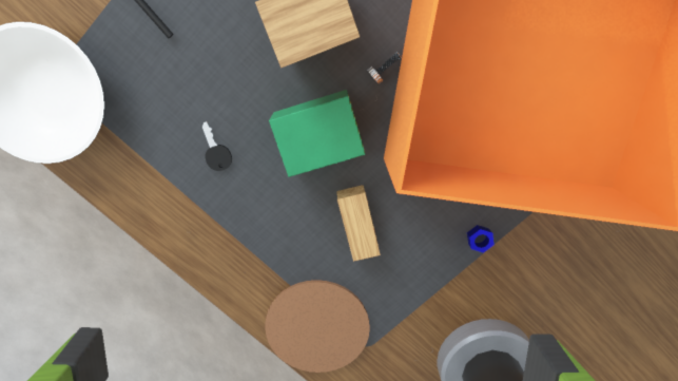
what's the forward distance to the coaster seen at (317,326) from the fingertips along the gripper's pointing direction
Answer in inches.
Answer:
Close to 11.4 inches.
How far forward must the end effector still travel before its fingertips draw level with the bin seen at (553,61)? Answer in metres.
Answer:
Estimated 0.289 metres.
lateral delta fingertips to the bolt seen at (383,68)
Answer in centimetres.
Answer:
It comes to 4.8 centimetres right.
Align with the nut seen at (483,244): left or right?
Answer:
Pretty sure it's right.
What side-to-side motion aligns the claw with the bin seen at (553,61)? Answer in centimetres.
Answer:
Roughly 17.8 centimetres right for the bin seen at (553,61).
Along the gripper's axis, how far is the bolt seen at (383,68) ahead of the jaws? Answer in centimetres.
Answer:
Close to 28.5 centimetres.
